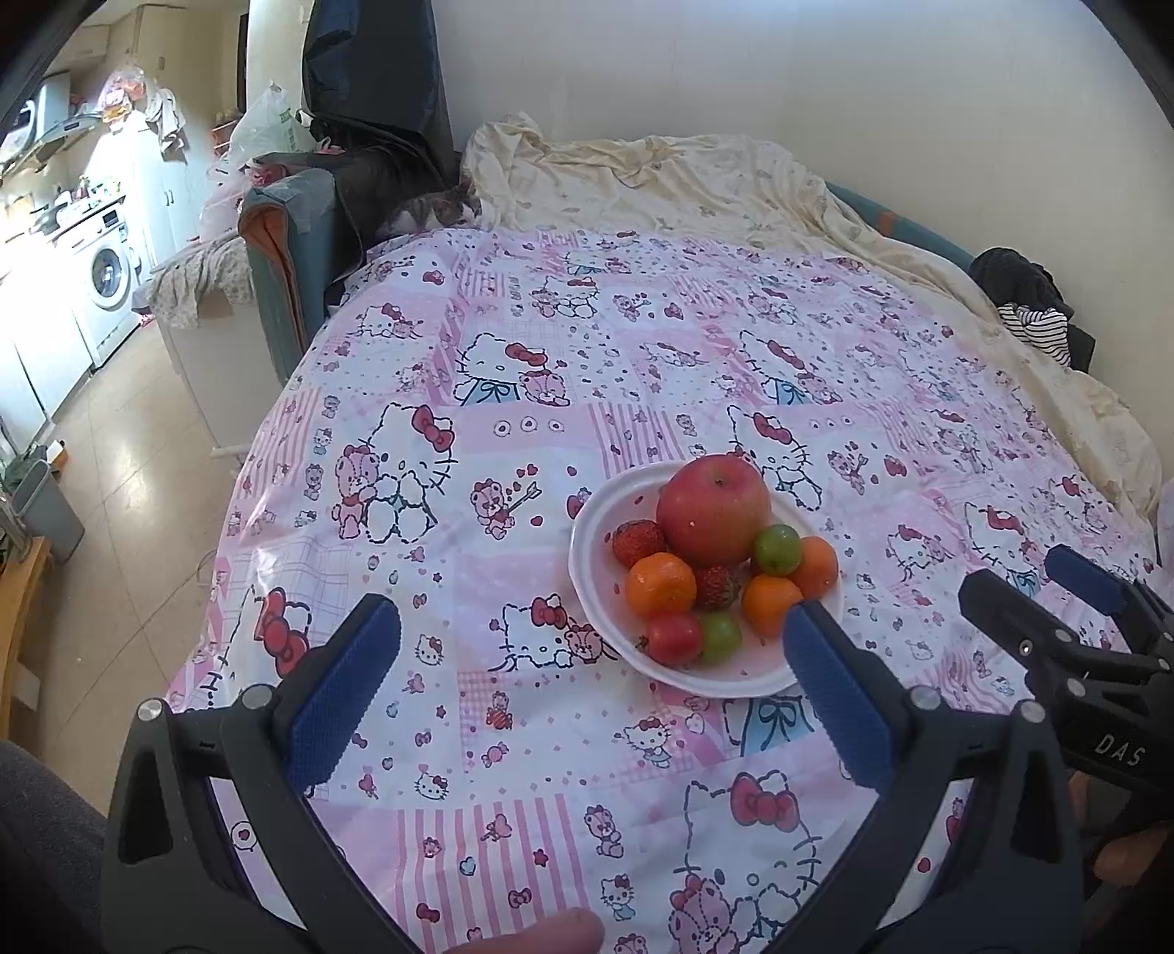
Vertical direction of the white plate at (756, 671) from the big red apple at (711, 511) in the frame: down
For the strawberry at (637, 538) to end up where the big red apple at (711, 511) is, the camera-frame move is 4.6 cm right, 1.8 cm up and 1.5 cm back.
